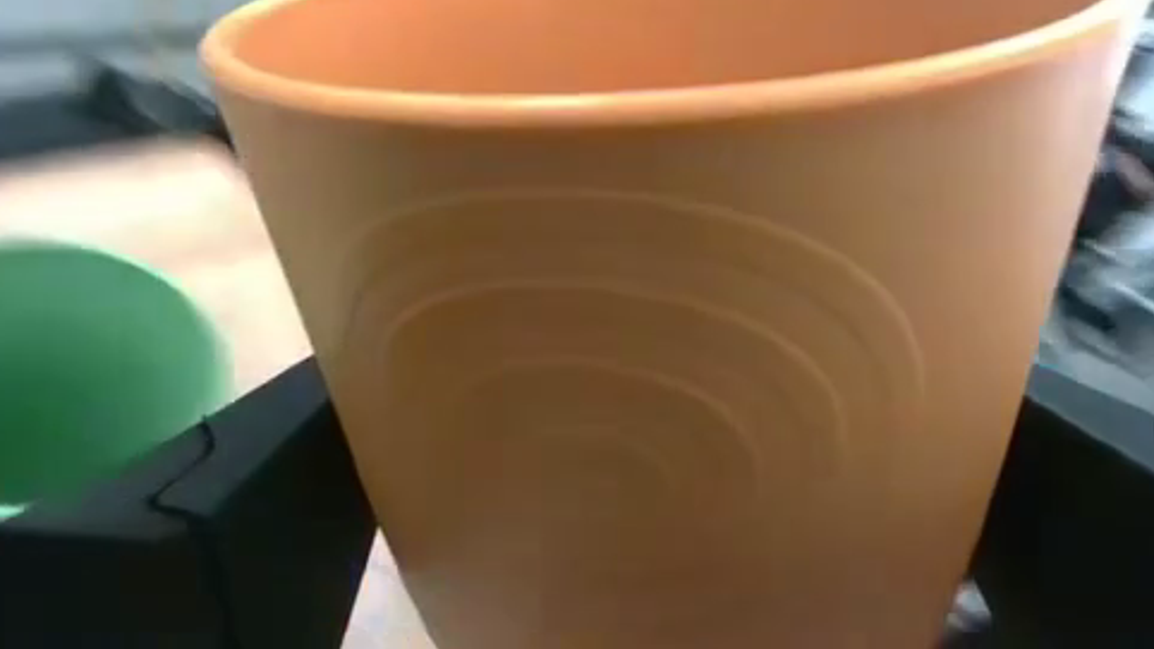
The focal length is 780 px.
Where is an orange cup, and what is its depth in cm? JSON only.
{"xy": [666, 168], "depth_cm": 4.8}
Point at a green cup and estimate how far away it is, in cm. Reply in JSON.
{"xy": [22, 362], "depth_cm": 23.1}
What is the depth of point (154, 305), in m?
0.23
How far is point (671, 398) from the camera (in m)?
0.06
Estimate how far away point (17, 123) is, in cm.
58.3
